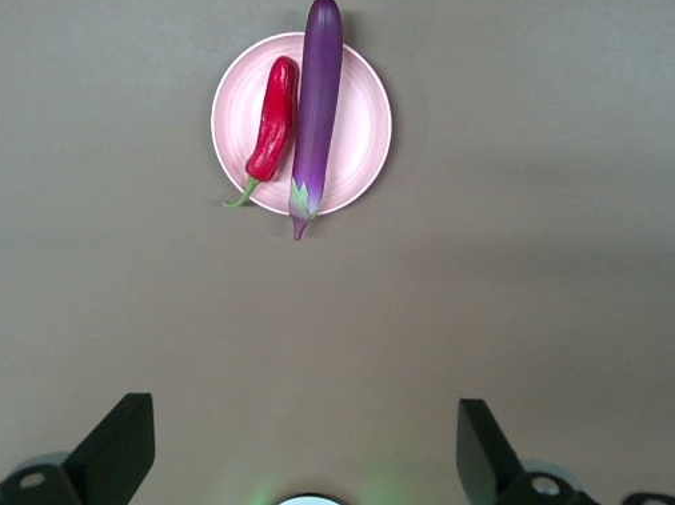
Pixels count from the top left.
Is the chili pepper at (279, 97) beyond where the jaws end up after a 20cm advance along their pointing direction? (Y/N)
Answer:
Y
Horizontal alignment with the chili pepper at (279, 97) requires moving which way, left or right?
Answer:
left
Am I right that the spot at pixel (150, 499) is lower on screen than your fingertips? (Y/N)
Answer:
Y
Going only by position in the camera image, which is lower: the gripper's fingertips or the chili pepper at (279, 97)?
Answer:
the gripper's fingertips
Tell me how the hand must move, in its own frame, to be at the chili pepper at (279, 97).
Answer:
5.3cm left; 17.1cm up; 39.4cm forward
